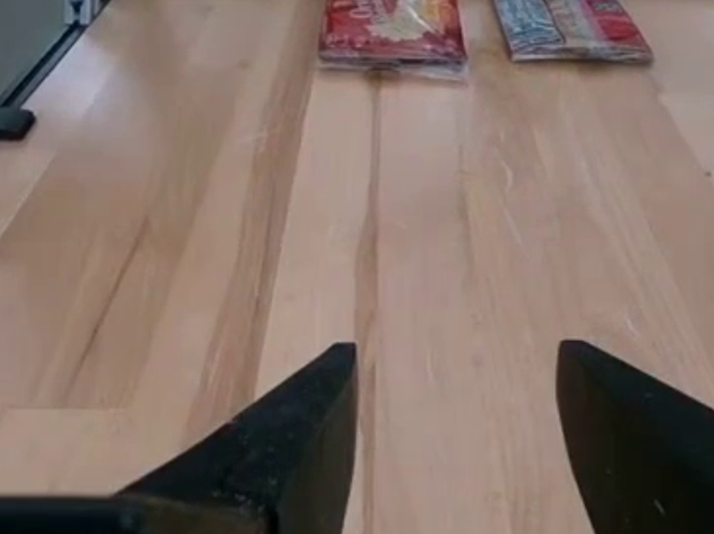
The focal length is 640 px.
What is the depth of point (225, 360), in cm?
25.8
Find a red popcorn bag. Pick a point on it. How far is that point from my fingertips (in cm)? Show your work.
Where the fingertips would meet: at (458, 366), depth ≈ 10.9 cm
Red popcorn bag: at (394, 12), depth ≈ 47.7 cm
Ahead = object depth - fingertip depth = 47.7 - 10.9 = 36.8 cm
Right of the fingertips ≈ -1.2 cm
Down from the fingertips ≈ -20.3 cm
Straight-line distance = sqrt(ahead^2 + right^2 + down^2) = sqrt(36.8^2 + (-1.2)^2 + (-20.3)^2) = 42.0 cm
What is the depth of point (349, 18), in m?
0.470
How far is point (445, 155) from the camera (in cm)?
36.7
